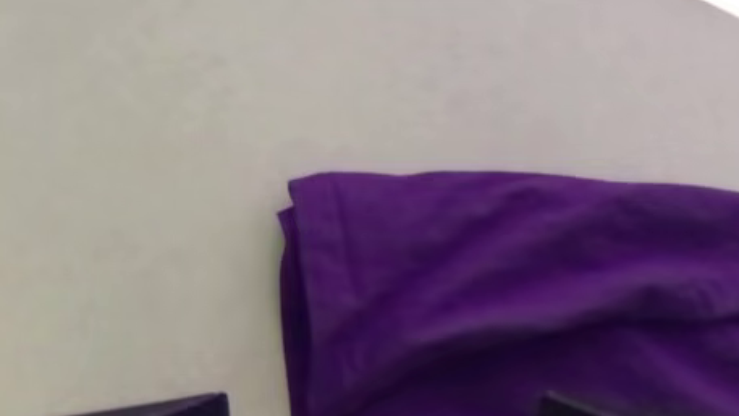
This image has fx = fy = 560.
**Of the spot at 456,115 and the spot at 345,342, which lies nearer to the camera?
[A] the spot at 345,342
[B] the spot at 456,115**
A

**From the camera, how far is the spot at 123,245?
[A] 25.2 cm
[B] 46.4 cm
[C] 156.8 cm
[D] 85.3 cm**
A

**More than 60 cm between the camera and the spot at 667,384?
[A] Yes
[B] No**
B

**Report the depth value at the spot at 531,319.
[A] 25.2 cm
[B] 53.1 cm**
A

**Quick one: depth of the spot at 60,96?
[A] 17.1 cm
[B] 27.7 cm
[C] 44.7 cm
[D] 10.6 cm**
B

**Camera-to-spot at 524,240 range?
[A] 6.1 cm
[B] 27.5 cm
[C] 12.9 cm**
B

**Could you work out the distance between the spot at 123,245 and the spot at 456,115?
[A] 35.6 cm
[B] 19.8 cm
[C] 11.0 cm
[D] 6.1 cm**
B

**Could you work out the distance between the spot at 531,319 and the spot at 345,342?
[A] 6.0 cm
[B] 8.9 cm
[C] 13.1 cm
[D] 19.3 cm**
B

